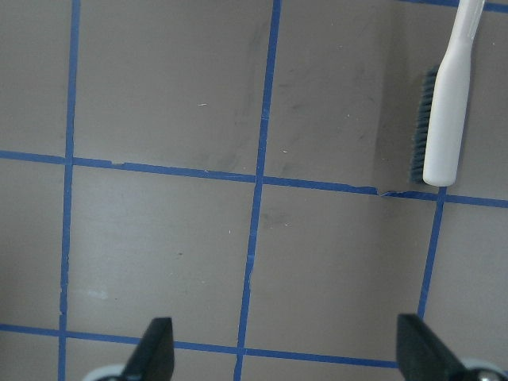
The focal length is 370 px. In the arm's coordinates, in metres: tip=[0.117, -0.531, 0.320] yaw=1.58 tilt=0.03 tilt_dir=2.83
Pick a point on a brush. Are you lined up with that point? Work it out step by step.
Brush: pixel (443, 105)
Where the gripper would land: (264, 218)
Offset right in the picture ≈ 0.199 m
Offset up in the picture ≈ 0.132 m
Picture right, in the arm's axes = (cos(yaw), sin(yaw)) = (cos(1.58), sin(1.58)) = (-0.009, 1.000)
Picture up, in the arm's axes = (-sin(yaw), cos(yaw)) = (-1.000, -0.009)
Move = offset right × picture right + offset up × picture up = 0.199 × (-0.009, 1.000) + 0.132 × (-1.000, -0.009) = (-0.134, 0.198) m
New position = tip + move = (0.117, -0.531) + (-0.134, 0.198) = (-0.017, -0.333) m
Distance to move = √((-0.134)² + 0.198²) = 0.239 m
Lined up (within 0.02 m)? 0.239 ≥ 0.02, so no
